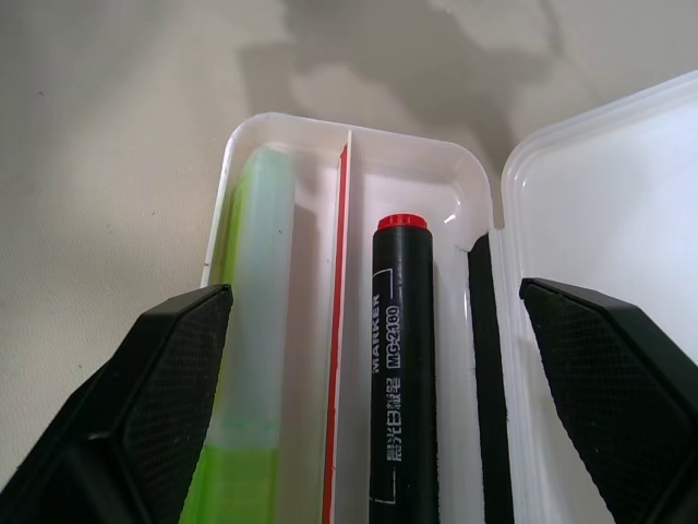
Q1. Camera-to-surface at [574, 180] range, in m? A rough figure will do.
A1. It's about 0.14 metres away.

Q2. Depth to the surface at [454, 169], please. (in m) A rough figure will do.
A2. That's 0.17 metres.

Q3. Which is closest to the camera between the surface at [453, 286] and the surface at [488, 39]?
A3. The surface at [453, 286], by the look of it.

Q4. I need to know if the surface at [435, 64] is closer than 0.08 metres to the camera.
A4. no

